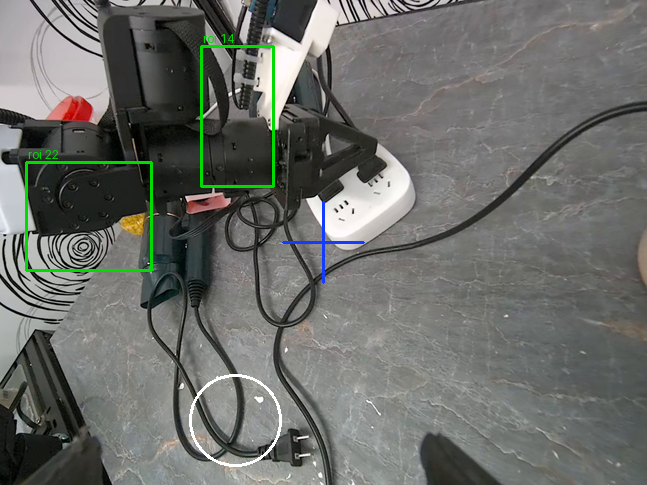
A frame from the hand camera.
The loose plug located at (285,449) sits 28.3cm from the camera.
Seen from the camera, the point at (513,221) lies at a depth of 32.1cm.
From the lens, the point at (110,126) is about 24.1cm away.
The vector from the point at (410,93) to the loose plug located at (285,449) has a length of 39.9cm.
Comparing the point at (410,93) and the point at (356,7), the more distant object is the point at (356,7).
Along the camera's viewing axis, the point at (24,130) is 19.3cm out.
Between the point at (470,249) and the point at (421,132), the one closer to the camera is the point at (470,249).
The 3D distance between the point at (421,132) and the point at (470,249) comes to 15.0cm.
